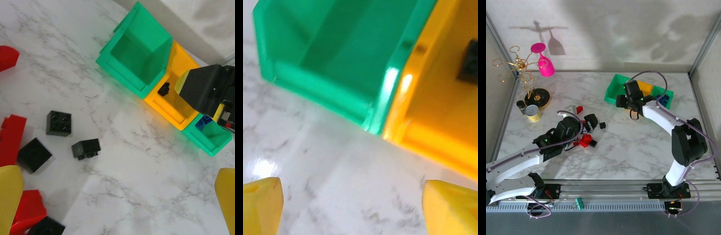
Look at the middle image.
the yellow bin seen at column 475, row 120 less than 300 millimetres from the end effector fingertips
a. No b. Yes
b

